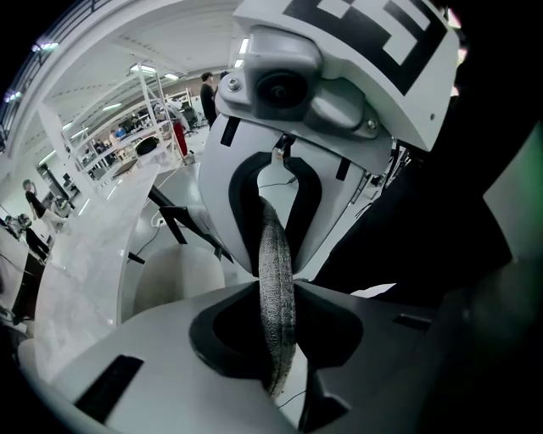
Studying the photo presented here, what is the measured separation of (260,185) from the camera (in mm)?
1426

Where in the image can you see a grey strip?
[273, 246]

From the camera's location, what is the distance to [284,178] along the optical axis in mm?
1529
